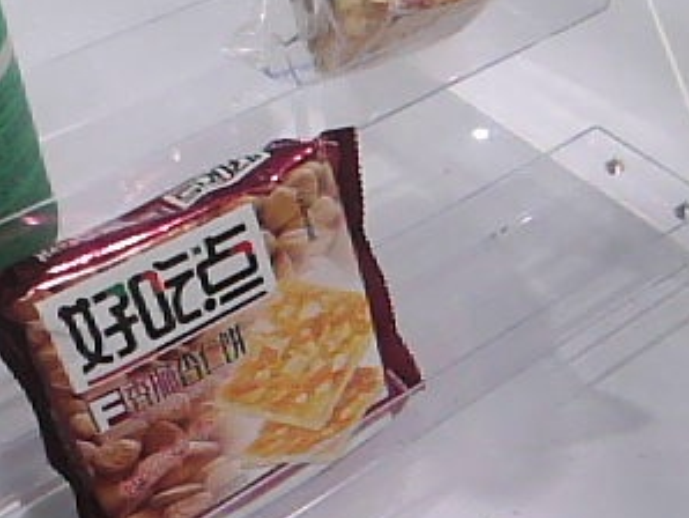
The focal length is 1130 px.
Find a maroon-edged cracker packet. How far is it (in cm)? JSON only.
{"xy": [204, 345], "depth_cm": 38.3}
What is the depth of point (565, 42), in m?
0.660
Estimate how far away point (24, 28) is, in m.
0.687
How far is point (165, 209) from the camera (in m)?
0.382
